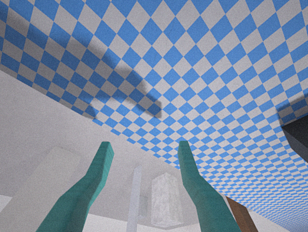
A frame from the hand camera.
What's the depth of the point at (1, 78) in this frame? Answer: Approx. 1.001 metres
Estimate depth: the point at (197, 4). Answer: Approx. 0.081 metres
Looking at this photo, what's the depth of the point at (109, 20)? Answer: Approx. 0.087 metres
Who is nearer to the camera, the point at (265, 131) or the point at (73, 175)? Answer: The point at (265, 131)
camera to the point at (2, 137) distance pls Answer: Approx. 1.433 metres
